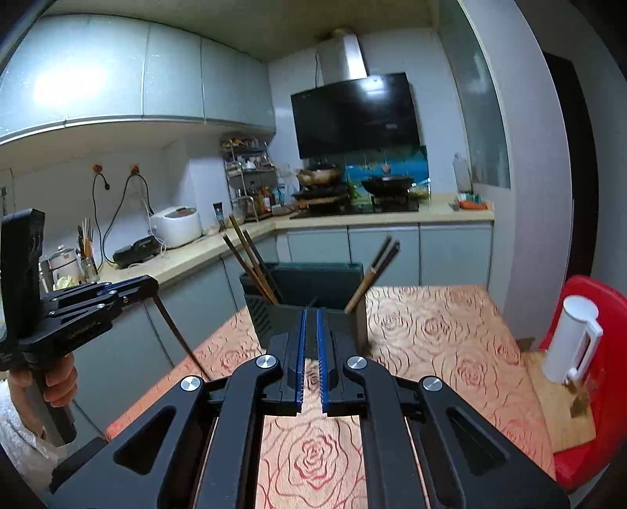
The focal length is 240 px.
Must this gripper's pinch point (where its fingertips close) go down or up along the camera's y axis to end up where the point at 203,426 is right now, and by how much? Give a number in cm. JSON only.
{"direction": "down", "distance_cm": 1.9}

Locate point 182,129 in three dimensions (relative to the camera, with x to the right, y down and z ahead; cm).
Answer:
(-73.4, -72.6, 108.6)

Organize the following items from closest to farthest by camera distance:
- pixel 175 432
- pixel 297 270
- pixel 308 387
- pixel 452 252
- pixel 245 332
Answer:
pixel 175 432
pixel 308 387
pixel 297 270
pixel 245 332
pixel 452 252

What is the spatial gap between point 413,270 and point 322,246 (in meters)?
0.499

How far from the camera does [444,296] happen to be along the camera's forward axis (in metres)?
0.528

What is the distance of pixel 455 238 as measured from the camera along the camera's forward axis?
3.285 ft

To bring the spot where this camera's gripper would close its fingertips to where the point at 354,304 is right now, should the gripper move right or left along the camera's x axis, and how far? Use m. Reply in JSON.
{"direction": "right", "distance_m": 0.060}

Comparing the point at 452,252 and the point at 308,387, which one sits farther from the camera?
the point at 452,252

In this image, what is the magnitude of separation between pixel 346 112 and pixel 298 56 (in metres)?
0.722

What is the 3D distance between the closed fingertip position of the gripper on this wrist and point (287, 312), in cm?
27.4

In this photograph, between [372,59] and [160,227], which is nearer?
[160,227]

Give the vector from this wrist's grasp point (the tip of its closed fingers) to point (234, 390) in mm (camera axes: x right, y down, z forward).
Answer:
(-25, 5, -65)

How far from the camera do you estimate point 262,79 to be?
4.982 ft

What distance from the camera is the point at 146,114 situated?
0.767 meters

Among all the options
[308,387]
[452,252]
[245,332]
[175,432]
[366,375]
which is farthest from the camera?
[452,252]

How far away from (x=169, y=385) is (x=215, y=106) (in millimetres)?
1430

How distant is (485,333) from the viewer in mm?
362

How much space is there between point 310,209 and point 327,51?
123.2 cm

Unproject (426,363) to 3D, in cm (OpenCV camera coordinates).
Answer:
(19.2, 17.8, 34.5)

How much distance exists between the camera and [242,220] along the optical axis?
152.0 centimetres

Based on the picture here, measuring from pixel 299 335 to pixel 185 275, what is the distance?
2.910 feet

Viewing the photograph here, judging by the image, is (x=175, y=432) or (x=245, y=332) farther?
(x=245, y=332)

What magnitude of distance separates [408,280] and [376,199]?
21.08 inches

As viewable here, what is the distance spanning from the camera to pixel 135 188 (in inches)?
45.38

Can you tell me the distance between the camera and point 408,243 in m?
1.113

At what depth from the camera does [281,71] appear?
153.3 cm

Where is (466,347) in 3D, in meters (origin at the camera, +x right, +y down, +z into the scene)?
(0.279, 0.163, 0.347)
